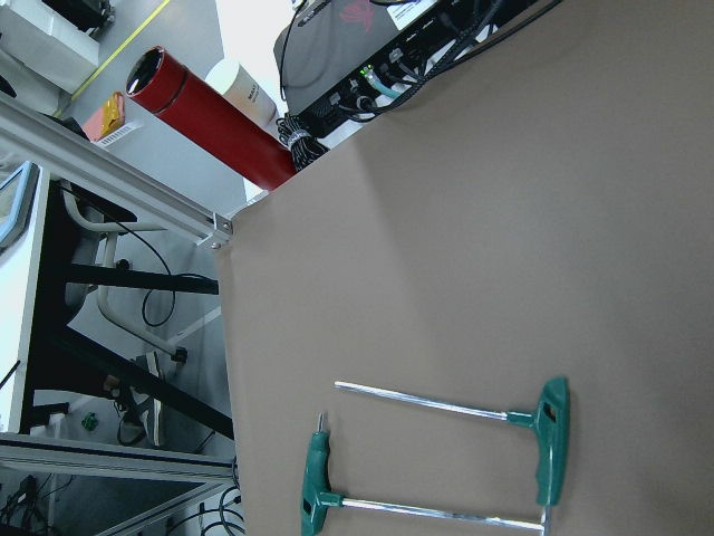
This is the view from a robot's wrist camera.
Query: Looking at this photo, what's the depth of the red cylinder at (213, 124) in centimetres?
Result: 59.1 cm
Query: Looking at this photo, what's the depth of point (563, 493) in centimetres?
Result: 33.1 cm
Query: Looking at this photo, what's the depth of point (644, 22) in centimetres?
Result: 41.6 cm
Query: Looking at this photo, what's the depth of point (402, 258) in centimetres?
Result: 47.0 cm
